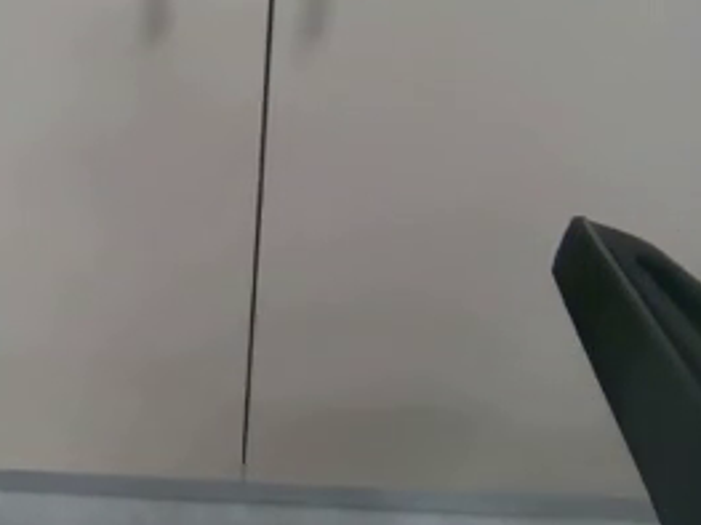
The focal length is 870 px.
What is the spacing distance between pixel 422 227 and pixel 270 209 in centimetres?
9.3

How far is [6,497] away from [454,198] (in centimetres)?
50.8

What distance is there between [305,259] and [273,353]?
0.290ft

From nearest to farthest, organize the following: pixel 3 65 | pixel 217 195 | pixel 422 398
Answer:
pixel 3 65 < pixel 217 195 < pixel 422 398

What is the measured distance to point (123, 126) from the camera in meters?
0.47

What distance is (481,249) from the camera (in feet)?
1.83

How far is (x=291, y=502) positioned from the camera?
80.4 centimetres

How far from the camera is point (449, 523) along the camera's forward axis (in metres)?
0.82

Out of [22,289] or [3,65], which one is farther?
[22,289]

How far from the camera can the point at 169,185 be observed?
49.9 centimetres

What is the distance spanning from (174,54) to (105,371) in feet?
0.84

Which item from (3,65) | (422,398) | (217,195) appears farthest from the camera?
(422,398)

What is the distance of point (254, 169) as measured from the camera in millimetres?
499

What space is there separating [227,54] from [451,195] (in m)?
0.16

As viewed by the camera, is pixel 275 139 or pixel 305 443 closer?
pixel 275 139

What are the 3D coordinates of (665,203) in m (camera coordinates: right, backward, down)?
(0.178, -0.550, -0.034)

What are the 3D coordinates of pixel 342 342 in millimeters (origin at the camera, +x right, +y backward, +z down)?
(-8, -601, 55)

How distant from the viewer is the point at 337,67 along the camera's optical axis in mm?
462

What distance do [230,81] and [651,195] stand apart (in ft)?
0.84

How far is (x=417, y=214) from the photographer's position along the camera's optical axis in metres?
0.53

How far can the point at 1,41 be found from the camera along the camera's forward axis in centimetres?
42.5

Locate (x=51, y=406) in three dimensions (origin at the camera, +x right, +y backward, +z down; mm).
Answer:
(-223, -615, 107)

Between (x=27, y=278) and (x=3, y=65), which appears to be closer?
(x=3, y=65)
